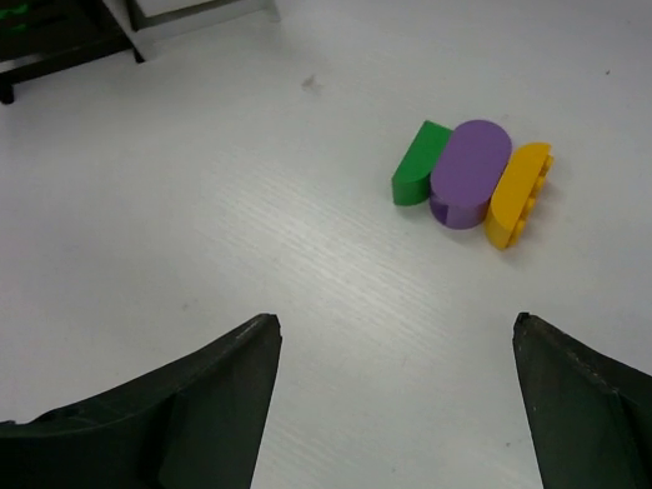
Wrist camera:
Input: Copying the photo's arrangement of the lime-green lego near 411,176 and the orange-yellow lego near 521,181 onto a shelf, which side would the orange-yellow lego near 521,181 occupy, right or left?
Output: Right.
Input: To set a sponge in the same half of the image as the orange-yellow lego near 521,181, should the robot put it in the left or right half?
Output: Right.
